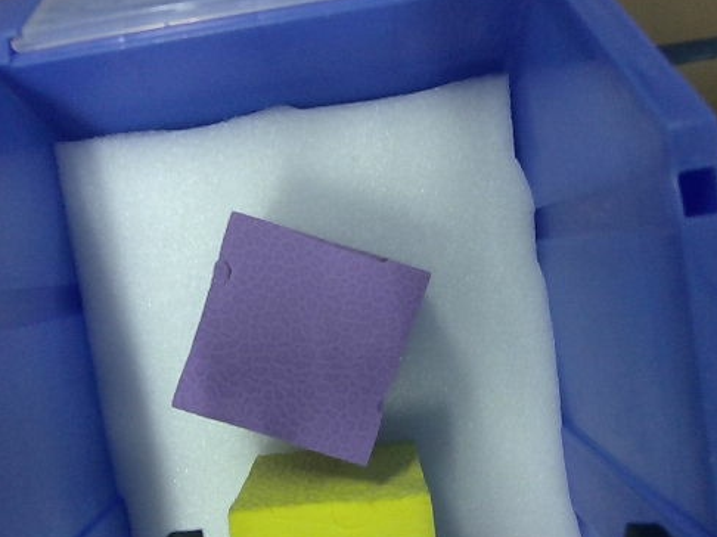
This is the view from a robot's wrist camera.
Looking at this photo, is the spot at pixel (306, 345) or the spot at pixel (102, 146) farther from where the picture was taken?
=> spot at pixel (102, 146)
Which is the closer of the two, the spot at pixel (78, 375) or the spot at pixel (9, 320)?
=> spot at pixel (9, 320)
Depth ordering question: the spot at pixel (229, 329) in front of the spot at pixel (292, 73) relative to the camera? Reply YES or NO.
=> YES
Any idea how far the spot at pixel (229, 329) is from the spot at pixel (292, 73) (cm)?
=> 9.6
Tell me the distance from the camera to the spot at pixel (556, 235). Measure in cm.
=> 23.1
